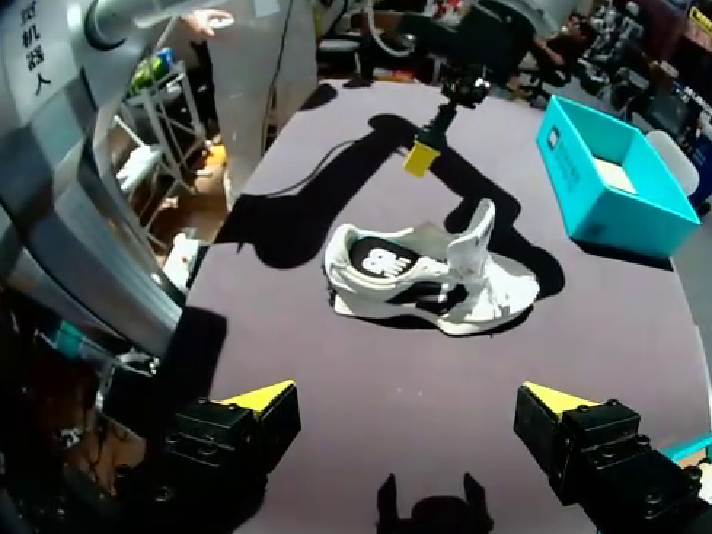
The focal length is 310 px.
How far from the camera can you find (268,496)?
28.5 centimetres

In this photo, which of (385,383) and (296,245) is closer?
(385,383)

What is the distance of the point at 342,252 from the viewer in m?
0.357

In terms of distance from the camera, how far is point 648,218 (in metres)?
0.365

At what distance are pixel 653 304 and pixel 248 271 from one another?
741mm

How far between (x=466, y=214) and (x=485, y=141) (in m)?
0.277

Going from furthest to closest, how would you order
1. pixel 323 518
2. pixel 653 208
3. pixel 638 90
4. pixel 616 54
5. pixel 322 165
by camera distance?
pixel 616 54
pixel 638 90
pixel 322 165
pixel 653 208
pixel 323 518

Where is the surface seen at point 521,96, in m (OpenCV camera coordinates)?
(1.517, -1.684, 2.311)

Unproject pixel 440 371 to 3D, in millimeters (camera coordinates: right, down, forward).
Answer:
(105, 135, 365)

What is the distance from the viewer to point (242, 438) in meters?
0.074

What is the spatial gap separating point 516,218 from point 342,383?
415 millimetres

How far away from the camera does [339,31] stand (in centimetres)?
283.3

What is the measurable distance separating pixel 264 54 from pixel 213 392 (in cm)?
94.8

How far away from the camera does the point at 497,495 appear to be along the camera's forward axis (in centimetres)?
26.4

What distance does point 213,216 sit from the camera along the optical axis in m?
1.623

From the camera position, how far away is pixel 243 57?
762 mm

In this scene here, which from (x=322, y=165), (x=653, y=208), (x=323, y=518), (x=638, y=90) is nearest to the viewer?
(x=323, y=518)

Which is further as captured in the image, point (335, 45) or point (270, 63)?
point (335, 45)

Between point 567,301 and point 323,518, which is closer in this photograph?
point 323,518

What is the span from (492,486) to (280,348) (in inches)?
12.85

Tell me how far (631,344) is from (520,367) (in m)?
0.232

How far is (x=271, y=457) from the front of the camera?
89 millimetres

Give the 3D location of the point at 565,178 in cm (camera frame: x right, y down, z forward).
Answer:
(41.4, -18.7, 49.6)
